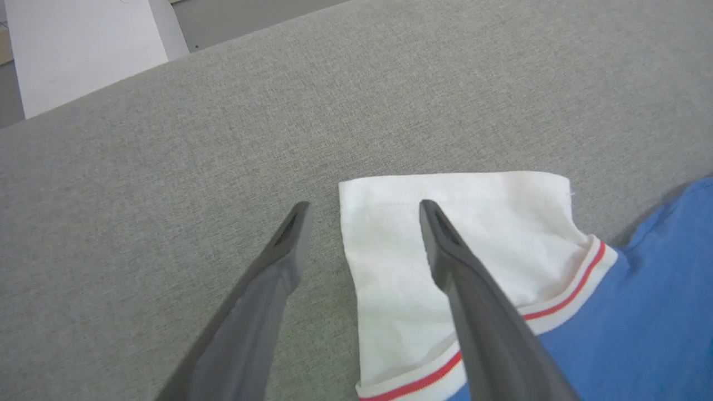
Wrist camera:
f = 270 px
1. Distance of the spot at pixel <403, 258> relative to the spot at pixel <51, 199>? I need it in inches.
7.9 in
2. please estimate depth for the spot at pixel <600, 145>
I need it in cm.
That's 17.3 cm.
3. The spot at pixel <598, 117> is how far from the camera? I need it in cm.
Roughly 17.9 cm from the viewpoint.
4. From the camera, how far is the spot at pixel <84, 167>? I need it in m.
I'd estimate 0.151 m.
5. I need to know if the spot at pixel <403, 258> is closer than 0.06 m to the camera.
no
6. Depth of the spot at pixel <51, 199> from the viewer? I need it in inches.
About 5.7 in.
